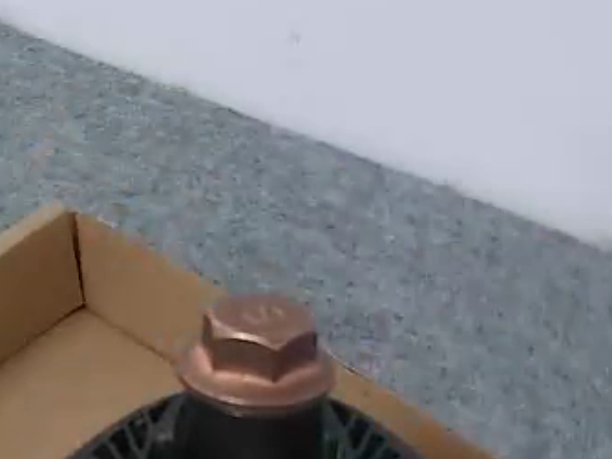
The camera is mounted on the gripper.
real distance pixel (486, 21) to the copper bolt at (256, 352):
26.4 centimetres
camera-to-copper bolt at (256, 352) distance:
10.8 centimetres
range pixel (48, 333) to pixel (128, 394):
3.8 centimetres
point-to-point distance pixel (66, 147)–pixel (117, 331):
10.9 centimetres
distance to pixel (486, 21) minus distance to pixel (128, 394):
6.2 centimetres
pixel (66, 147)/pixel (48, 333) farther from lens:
Pixel (66, 147)
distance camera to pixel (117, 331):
29.5 centimetres
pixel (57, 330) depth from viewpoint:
29.0 centimetres
